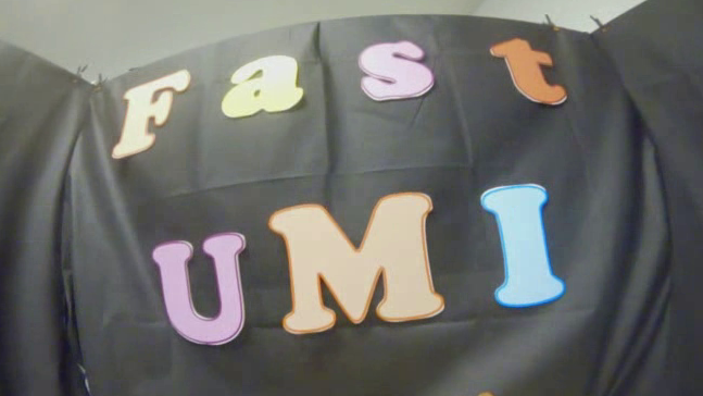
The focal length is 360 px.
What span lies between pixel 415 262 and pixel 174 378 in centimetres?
70.1

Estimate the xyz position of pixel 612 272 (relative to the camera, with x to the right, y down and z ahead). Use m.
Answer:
(0.601, 0.145, 0.615)

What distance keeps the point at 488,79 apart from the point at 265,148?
23.33 inches

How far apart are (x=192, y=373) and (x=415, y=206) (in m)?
0.715

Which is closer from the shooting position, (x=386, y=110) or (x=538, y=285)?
(x=538, y=285)

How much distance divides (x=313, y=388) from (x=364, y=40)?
1025mm

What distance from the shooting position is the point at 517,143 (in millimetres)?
751

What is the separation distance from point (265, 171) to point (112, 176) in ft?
1.721

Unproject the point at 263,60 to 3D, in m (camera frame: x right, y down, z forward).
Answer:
(-0.238, -0.466, 0.917)

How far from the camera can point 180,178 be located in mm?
844

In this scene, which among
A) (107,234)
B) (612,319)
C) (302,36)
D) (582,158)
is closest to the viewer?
(612,319)

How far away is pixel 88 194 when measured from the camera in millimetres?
845

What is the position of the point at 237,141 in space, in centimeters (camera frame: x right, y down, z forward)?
(-28.2, -17.1, 84.5)

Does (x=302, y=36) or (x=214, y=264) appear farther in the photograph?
(x=302, y=36)

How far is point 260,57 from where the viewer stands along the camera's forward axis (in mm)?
925

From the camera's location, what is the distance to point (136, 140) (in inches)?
35.86

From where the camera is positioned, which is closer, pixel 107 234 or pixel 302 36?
pixel 107 234

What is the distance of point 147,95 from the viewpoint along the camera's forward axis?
0.960 meters

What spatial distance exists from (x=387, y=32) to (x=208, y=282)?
90.3 cm

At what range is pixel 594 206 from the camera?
67.2 cm

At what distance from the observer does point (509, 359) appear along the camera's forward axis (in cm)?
61.6

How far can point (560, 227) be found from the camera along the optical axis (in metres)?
0.678

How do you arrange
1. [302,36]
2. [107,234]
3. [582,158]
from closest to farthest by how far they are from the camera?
[582,158]
[107,234]
[302,36]
